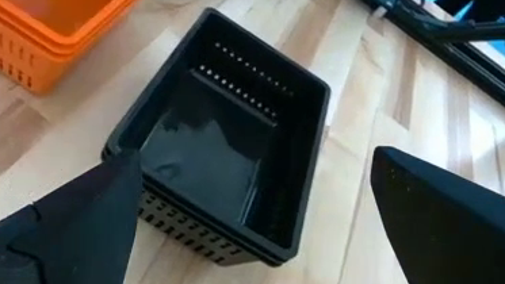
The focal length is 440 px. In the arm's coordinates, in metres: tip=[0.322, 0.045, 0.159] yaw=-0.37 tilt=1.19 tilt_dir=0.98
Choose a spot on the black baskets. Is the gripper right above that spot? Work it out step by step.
Black baskets: pixel (226, 142)
Spot straight below the gripper: below the picture
Offset right in the picture ≈ 0.077 m
Offset up in the picture ≈ 0.144 m
Picture right, in the arm's axes = (cos(yaw), sin(yaw)) = (cos(-0.37), sin(-0.37)) = (0.932, -0.362)
Picture up, in the arm's axes = (-sin(yaw), cos(yaw)) = (0.362, 0.932)
Move = offset right × picture right + offset up × picture up = 0.077 × (0.932, -0.362) + 0.144 × (0.362, 0.932) = (0.124, 0.106) m
Target = tip + move = (0.322, 0.045) + (0.124, 0.106) = (0.446, 0.151) m
Length of the move = √(0.124² + 0.106²) = 0.163 m
Lined up (within 0.02 m)? 0.163 ≥ 0.02, so no
